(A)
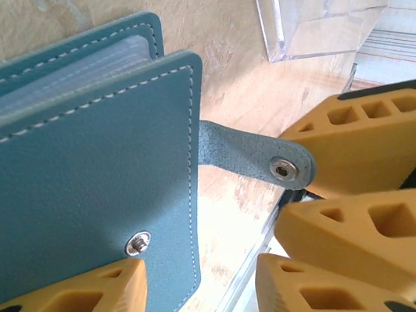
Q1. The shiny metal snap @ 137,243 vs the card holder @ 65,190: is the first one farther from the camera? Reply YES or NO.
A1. YES.

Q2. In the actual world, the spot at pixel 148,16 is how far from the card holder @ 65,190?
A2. Roughly 51 mm.

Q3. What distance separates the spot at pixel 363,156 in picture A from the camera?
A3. Roughly 117 mm.

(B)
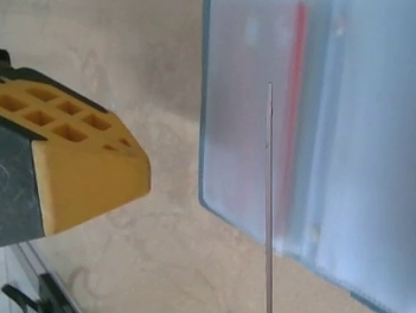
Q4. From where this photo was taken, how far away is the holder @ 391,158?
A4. Roughly 136 mm.

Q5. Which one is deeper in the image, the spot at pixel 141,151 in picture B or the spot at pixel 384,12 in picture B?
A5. The spot at pixel 141,151 in picture B.

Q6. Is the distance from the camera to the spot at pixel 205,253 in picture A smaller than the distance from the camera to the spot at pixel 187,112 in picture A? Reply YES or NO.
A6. NO.

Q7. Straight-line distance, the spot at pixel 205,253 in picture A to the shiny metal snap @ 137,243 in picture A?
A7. Roughly 122 mm.

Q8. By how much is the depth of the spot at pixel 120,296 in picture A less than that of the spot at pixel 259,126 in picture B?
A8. 117 mm.

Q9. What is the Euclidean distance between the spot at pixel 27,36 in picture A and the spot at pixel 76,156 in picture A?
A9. Roughly 27 mm.

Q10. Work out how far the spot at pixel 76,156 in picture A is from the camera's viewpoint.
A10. Roughly 63 mm.

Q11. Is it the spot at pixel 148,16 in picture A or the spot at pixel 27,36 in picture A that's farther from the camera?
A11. The spot at pixel 148,16 in picture A.

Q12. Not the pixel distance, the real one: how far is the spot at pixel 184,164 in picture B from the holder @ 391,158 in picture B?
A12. Roughly 135 mm.

